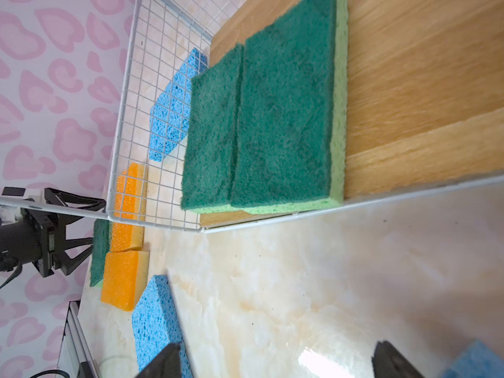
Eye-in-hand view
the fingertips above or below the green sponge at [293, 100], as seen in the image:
Below
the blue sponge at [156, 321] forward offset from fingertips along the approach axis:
4.7 inches
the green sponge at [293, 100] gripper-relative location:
Right 0.5 inches, then up 3.2 inches, then forward 3.5 inches
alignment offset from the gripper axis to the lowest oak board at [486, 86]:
Right 3.3 inches, then up 3.5 inches
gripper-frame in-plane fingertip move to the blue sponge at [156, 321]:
Left 4.8 inches, then down 4.6 inches
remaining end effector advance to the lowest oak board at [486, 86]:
1.7 inches
